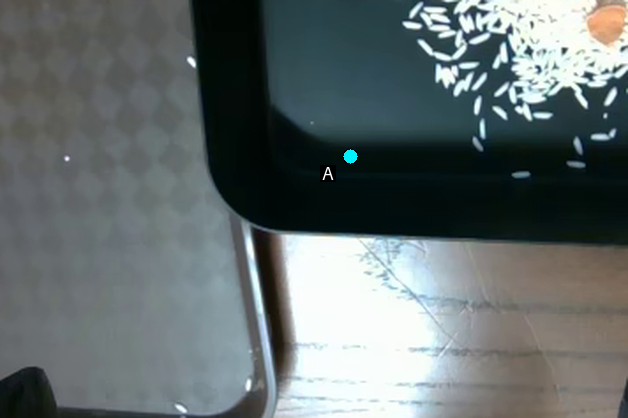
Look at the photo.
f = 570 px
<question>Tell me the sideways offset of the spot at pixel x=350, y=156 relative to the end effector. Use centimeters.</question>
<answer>0.8 right</answer>
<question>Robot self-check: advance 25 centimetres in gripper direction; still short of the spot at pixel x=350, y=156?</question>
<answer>no</answer>
